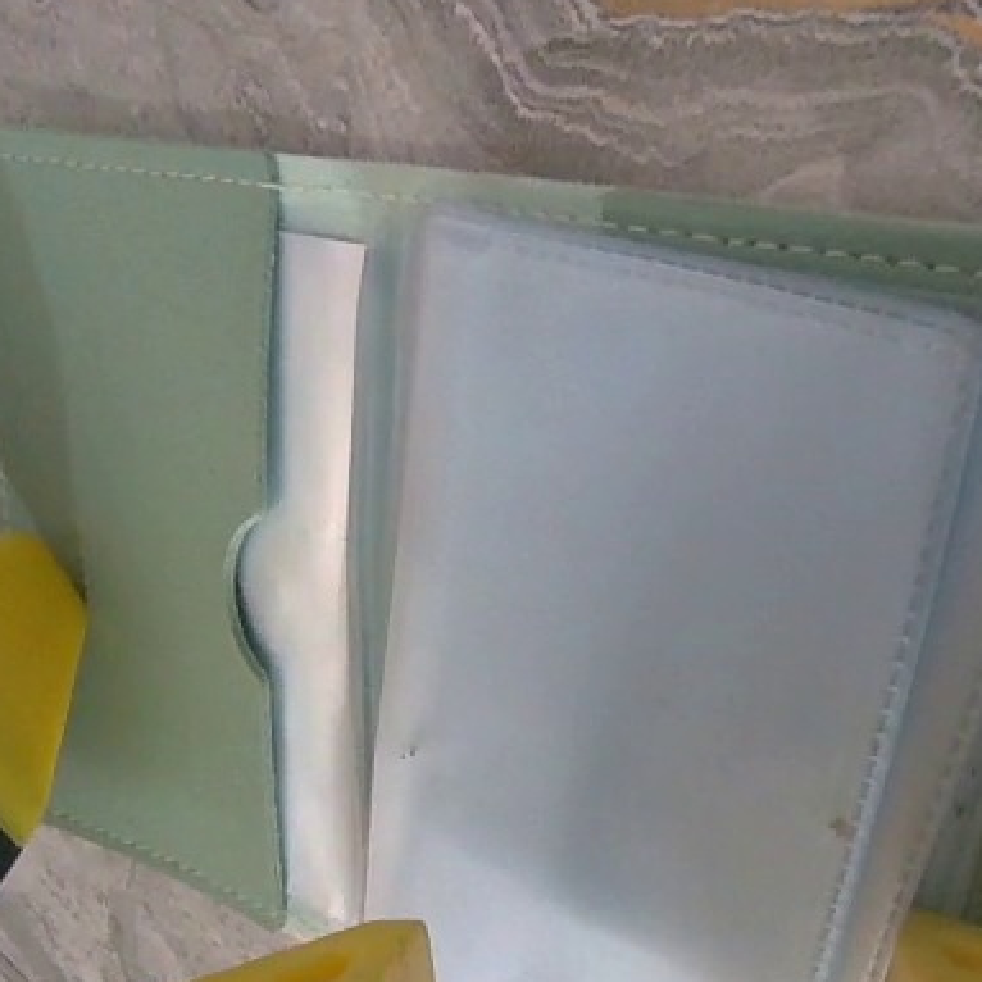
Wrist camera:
Compared to the thumb notch located at [262, 583], is the card holder located at [116, 432] down or up on screen? -> up
Would translating the card holder located at [116, 432] in the image's +x direction increase its horizontal distance from the gripper? Yes or no? -> no
The thumb notch located at [262, 583] right or left of gripper? -> left
